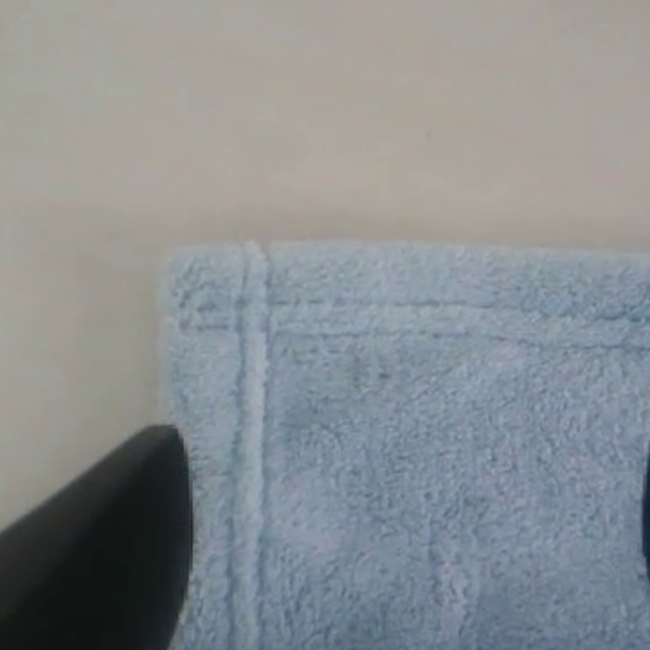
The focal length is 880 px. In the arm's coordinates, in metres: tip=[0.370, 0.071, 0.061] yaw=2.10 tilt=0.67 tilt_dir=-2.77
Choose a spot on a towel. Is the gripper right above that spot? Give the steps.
Towel: at (478, 474)
Spot straight below the gripper: (381, 541)
Error right in the image ≈ 0.022 m
Error up in the image ≈ 0.015 m
Image right, in the arm's axes = (cos(yaw), sin(yaw)) = (cos(2.10), sin(2.10)) = (-0.505, 0.863)
Image up, in the arm's axes = (-sin(yaw), cos(yaw)) = (-0.863, -0.505)
Move = error right * image right + error up * image up = 0.022 * (-0.505, 0.863) + 0.015 * (-0.863, -0.505) = (-0.024, 0.011) m
Goal = tip + move = (0.370, 0.071) + (-0.024, 0.011) = (0.346, 0.082) m
Distance to move = sqrt((-0.024)^2 + 0.011^2) = 0.026 m
Lined up (within 0.02 m)? 0.026 >= 0.02, so no
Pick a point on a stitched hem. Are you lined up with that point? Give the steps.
Stitched hem: at (252, 440)
Spot straight below the gripper: (381, 541)
Error right in the image ≈ -0.029 m
Error up in the image ≈ 0.022 m
Image right, in the arm's axes = (cos(yaw), sin(yaw)) = (cos(2.10), sin(2.10)) = (-0.505, 0.863)
Image up, in the arm's axes = (-sin(yaw), cos(yaw)) = (-0.863, -0.505)
Move = error right * image right + error up * image up = -0.029 * (-0.505, 0.863) + 0.022 * (-0.863, -0.505) = (-0.004, -0.036) m
Goal = tip + move = (0.370, 0.071) + (-0.004, -0.036) = (0.366, 0.035) m
Distance to move = sqrt((-0.004)^2 + (-0.036)^2) = 0.036 m
Lined up (within 0.02 m)? 0.036 >= 0.02, so no
